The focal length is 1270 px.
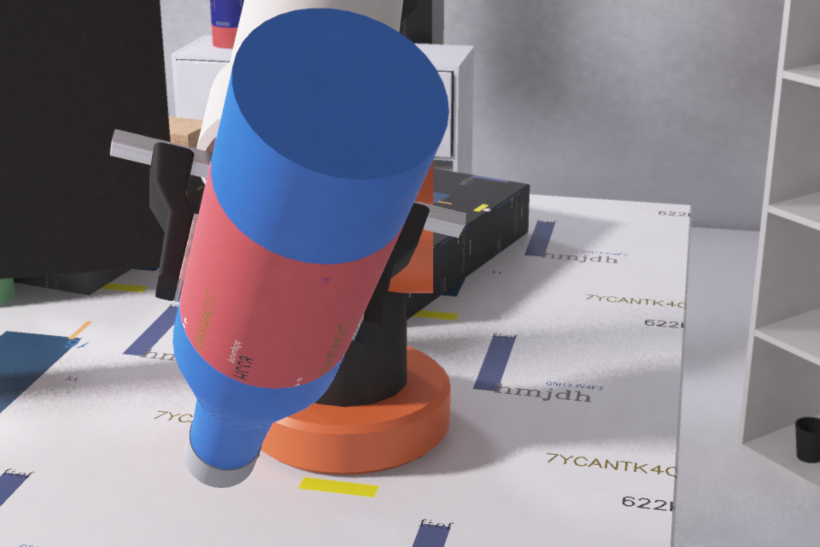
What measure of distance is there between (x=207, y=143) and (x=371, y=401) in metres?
0.377

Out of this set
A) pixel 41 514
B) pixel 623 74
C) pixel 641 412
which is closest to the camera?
pixel 41 514

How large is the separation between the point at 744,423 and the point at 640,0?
5.102 ft

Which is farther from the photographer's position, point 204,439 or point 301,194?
point 204,439

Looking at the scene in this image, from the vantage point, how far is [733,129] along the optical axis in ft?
12.593

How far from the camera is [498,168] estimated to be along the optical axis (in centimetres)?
403.4

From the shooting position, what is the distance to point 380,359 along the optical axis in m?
0.803

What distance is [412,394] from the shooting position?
0.823 metres

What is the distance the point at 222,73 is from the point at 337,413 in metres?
0.368

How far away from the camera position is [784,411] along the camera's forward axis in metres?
2.741

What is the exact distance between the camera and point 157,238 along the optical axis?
91.1 cm

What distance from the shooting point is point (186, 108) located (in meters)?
2.408

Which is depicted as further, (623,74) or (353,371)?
(623,74)

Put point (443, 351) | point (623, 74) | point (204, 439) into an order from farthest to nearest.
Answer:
point (623, 74) > point (443, 351) > point (204, 439)

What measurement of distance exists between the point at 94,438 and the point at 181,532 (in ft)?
0.442

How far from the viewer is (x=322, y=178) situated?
32.7 cm

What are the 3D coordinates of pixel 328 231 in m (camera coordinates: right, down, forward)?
(-0.022, -0.011, 0.346)

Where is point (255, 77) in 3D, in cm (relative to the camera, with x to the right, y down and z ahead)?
(-4.1, -5.2, 33.7)

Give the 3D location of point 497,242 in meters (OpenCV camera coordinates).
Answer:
(0.079, -0.028, 1.143)

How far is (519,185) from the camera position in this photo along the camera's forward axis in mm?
1181

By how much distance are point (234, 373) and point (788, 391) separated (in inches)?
97.65

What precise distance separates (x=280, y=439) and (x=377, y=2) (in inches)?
14.83
